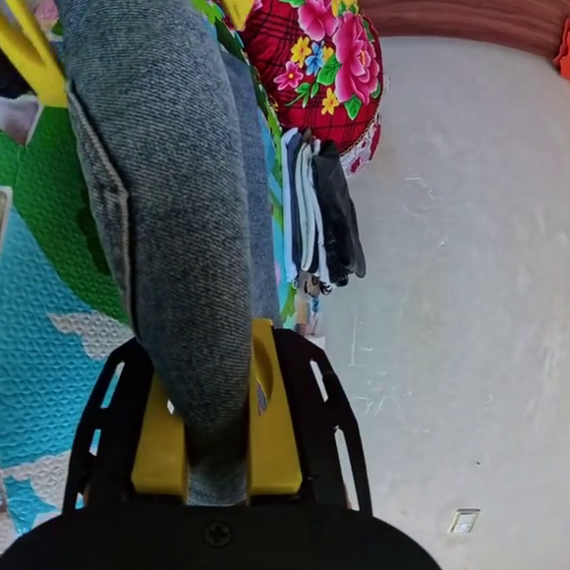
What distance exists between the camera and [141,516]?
3.7 cm

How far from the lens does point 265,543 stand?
0.038 m

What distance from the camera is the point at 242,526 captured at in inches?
1.58

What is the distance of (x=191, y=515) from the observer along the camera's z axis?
4.0 centimetres

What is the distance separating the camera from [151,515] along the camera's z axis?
0.037 meters

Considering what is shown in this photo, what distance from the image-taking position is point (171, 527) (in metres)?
0.036
